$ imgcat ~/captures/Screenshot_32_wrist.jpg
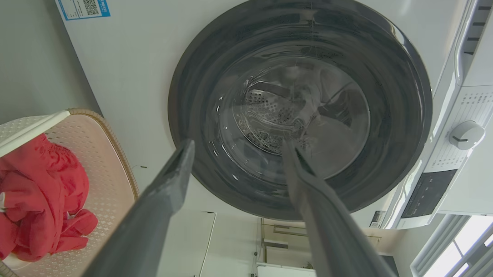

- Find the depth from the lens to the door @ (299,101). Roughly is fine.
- Roughly 18 inches
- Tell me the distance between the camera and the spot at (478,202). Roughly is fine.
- Roughly 21 inches
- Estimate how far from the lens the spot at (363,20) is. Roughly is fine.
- Roughly 12 inches
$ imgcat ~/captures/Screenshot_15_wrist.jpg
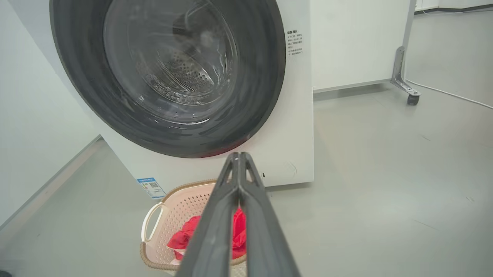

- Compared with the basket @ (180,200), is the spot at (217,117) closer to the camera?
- Yes
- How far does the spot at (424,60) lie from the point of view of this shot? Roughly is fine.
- Roughly 50 inches
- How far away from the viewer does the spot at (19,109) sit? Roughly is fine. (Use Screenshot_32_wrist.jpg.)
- Roughly 15 inches
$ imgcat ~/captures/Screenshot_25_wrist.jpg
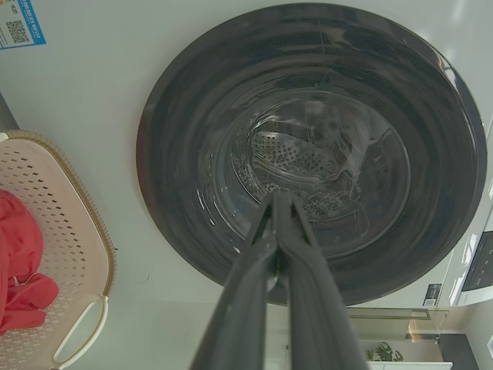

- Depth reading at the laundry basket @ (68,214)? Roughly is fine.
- Roughly 18 inches
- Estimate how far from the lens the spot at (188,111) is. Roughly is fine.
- Roughly 16 inches
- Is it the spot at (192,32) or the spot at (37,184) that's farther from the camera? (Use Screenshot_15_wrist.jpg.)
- The spot at (37,184)
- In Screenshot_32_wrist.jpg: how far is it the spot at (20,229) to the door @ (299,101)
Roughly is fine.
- Roughly 21 inches
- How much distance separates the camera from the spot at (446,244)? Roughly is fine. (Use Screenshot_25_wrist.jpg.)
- Roughly 16 inches
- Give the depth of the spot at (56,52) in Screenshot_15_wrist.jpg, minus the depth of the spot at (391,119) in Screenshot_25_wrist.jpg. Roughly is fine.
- 2 inches
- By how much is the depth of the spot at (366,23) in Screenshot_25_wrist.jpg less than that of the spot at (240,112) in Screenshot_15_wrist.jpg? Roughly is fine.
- 7 inches
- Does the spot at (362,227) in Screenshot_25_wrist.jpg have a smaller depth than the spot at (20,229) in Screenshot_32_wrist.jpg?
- No
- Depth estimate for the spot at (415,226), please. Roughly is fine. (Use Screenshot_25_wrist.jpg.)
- Roughly 16 inches
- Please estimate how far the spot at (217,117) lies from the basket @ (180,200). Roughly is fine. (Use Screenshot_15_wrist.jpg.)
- Roughly 11 inches
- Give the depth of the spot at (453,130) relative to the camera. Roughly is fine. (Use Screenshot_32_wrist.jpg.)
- Roughly 17 inches
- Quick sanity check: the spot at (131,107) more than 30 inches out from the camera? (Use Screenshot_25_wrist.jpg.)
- No
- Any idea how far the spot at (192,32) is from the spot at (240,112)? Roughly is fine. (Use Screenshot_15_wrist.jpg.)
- Roughly 8 inches
